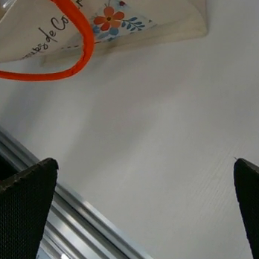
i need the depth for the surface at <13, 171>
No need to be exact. 24 inches
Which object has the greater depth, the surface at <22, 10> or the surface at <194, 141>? the surface at <194, 141>
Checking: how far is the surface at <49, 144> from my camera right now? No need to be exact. 23 inches
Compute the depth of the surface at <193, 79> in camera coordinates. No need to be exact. 18 inches
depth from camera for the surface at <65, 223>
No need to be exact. 21 inches
